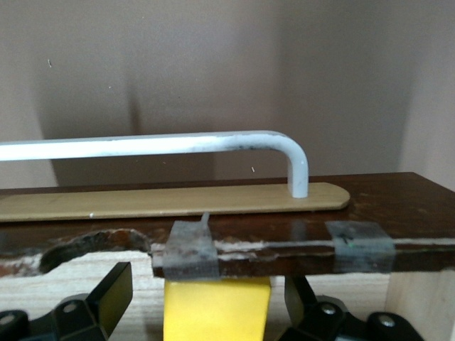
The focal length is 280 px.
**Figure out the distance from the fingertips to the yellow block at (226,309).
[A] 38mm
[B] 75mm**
A

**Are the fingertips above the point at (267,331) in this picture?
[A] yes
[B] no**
A

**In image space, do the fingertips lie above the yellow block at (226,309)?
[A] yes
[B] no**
A

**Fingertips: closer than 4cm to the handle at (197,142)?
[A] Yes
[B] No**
B

